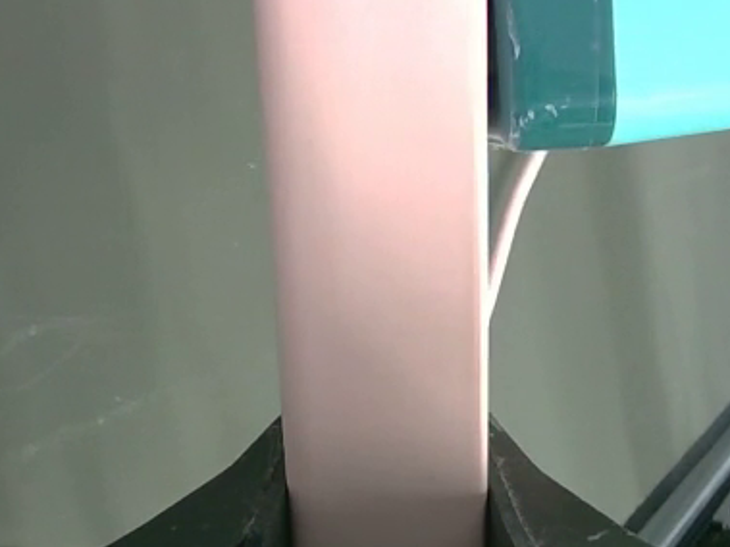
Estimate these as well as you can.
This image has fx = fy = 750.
Estimate the camera's range to the point at <457, 97>. Reply in plain English. Answer: Approximately 0.086 m.
Of the point at <85, 284> and the point at <497, 324>, which lies nearer to the camera? Reply in plain English. Answer: The point at <85, 284> is closer.
For this image, determine the depth of the point at <686, 41>. Reply in plain English. Answer: That's 0.087 m.
How far does the point at <557, 509> lie from the point of view of this shot? Reply in plain English. Answer: 0.090 m.
How much distance separates the camera from the point at <557, 345>? Reply in plain English. Answer: It's about 0.378 m away.
From where this photo was taken, how far away is the point at <601, 297>? Reply in plain English. Answer: Roughly 0.416 m.
